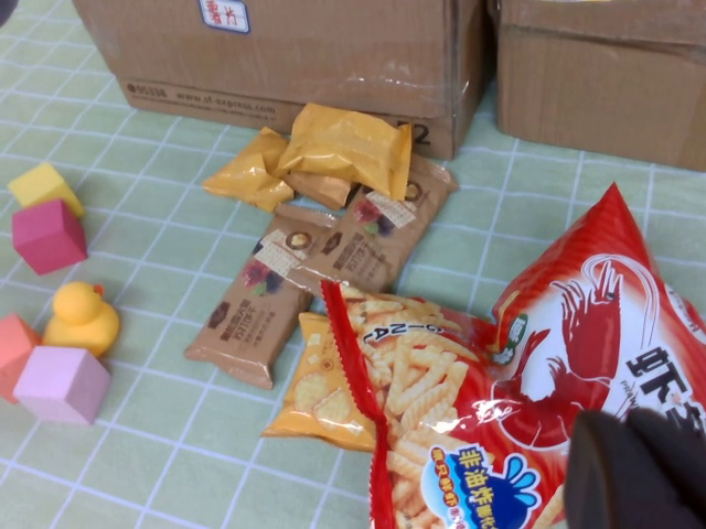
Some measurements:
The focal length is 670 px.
<question>Q: distance between pixel (121, 442) and the red bag @ (574, 331)?
A. 522 millimeters
B. 273 millimeters
C. 999 millimeters</question>
<answer>B.</answer>
<question>depth of pixel (150, 20) relative to the red bag @ (574, 331), how much more
A. 85 millimeters
B. 182 millimeters
C. 124 millimeters
D. 266 millimeters</question>
<answer>B.</answer>
<question>Say whether the pale pink cube @ (61, 384) is located less than 300 millimeters from the camera that shot this.
A. No
B. Yes</question>
<answer>A.</answer>
<question>Tell me which of pixel (552, 277) and pixel (201, 396) is more distant from the lens.
A. pixel (201, 396)
B. pixel (552, 277)</question>
<answer>A.</answer>
<question>which one is more distant pixel (121, 442) or pixel (487, 442)
A. pixel (121, 442)
B. pixel (487, 442)</question>
<answer>A.</answer>
